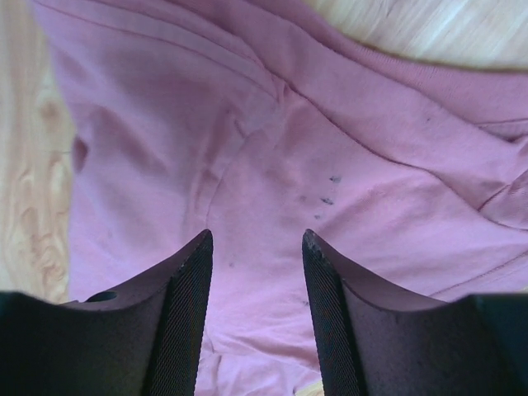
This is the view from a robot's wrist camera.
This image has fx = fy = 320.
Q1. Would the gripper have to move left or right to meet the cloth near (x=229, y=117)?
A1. Left.

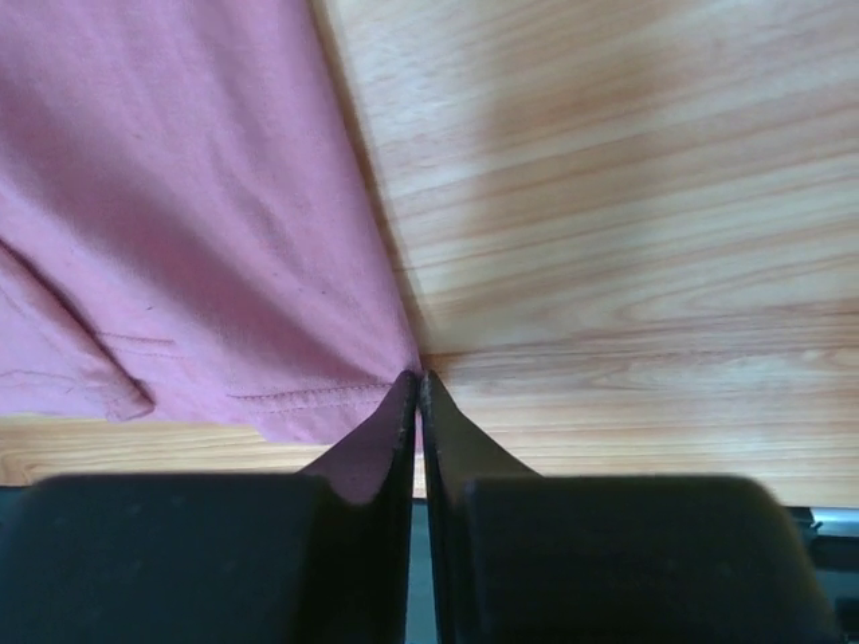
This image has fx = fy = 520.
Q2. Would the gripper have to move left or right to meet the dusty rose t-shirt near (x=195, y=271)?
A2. Left.

